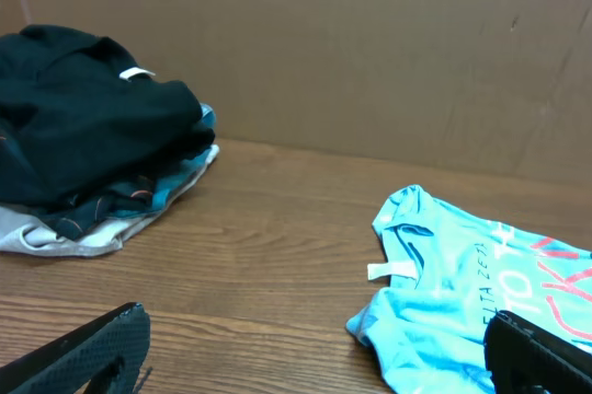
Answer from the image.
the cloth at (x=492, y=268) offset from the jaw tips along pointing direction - 25 cm.
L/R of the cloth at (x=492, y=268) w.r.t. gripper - Right.
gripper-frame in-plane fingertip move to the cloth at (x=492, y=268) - Right by 19 cm, down by 17 cm.
